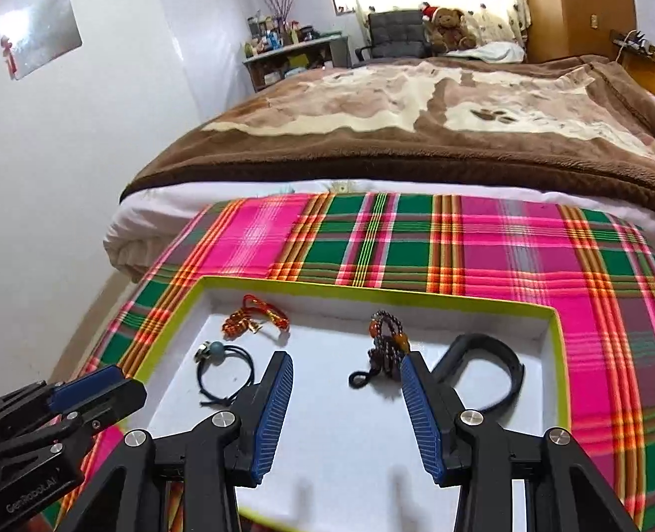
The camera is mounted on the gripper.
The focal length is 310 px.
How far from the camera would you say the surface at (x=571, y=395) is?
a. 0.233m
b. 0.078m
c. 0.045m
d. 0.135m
d
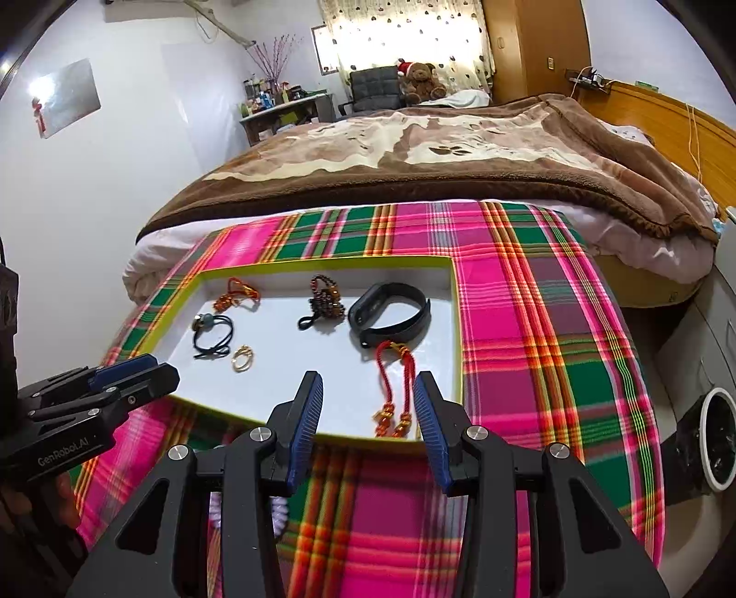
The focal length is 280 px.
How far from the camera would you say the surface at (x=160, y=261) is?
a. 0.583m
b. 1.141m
a
